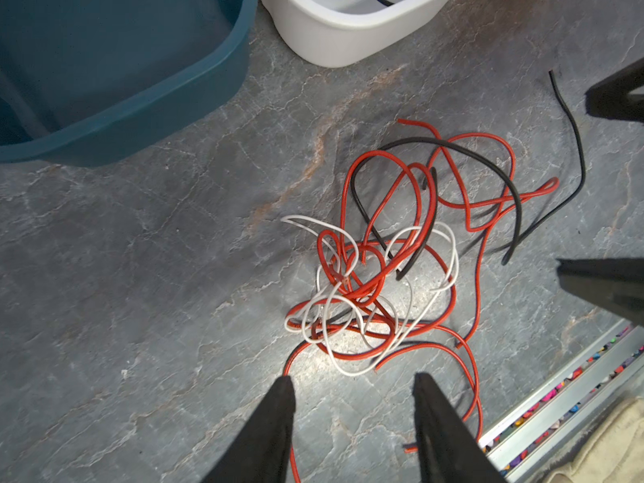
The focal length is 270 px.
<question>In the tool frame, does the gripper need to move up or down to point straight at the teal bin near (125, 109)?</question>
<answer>It's up.</answer>
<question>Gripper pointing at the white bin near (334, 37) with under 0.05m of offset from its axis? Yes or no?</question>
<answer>No</answer>
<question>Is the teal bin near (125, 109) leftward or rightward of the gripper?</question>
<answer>Left, that's it.</answer>
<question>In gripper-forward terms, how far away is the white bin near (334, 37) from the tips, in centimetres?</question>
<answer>About 12.8cm, forward only.</answer>
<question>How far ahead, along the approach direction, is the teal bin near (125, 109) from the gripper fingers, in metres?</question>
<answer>0.069m ahead.</answer>
